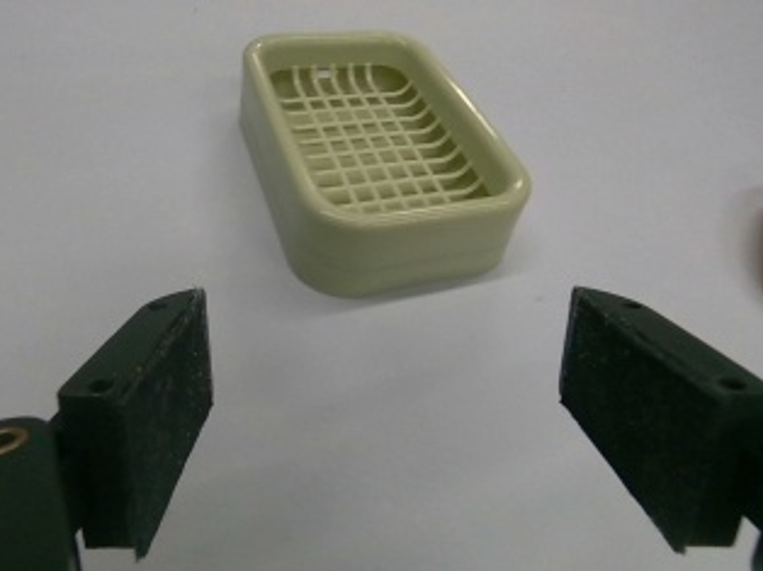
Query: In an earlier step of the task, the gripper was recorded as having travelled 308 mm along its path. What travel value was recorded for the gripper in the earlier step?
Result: 308 mm
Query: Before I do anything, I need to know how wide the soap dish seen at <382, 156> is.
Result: Maybe 8.9 cm.
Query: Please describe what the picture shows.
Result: A pale green soap dish with a grid insert rests on a plain white surface in front of two dark gripper jaws, with part of a blurry dark object at the right edge.
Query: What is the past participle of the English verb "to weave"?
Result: Woven
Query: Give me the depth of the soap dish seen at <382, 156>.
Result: 20.9 cm.
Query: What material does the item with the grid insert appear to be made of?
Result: Plastic
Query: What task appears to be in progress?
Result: The open gripper appears to be approaching a pale green soap dish, possibly to grasp it.
